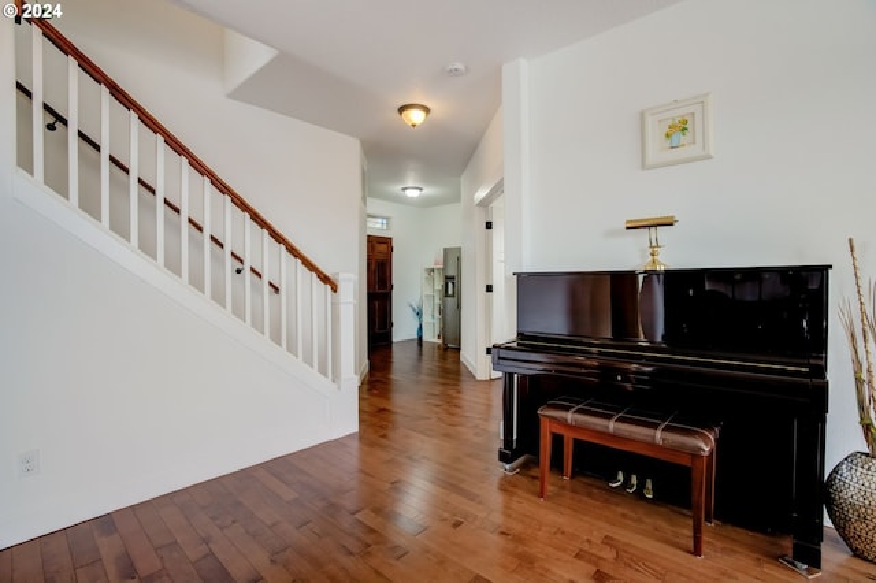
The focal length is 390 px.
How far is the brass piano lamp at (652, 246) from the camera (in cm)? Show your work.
Edges: (651, 216), (651, 270)
Real span ≈ 29.7 cm
Span in the image = 270 - 216 = 54 px
Distance = focal length × real span / span in the image = 390 × 29.7 / 54 = 214.5 cm
